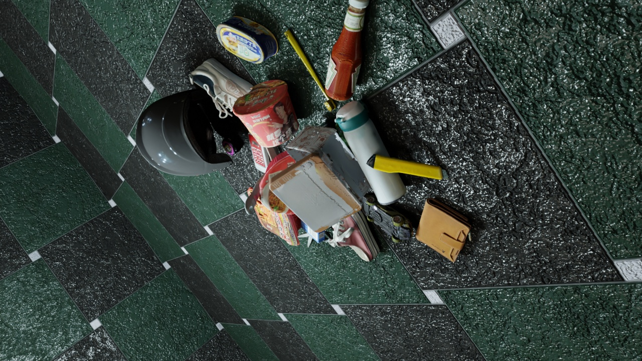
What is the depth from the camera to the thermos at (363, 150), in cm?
95.5
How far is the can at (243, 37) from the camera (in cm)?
102.1
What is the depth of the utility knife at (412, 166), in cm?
91.2
